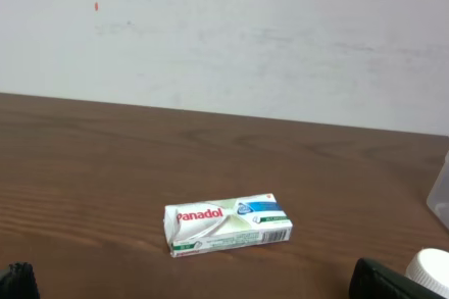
my fingertips and the bottle cap, less than 20cm apart?
1: No 2: Yes

2

How far off are the gripper fingertips from the white Panadol box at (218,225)?
1: 22.9cm 2: 95.1cm 3: 46.7cm

1

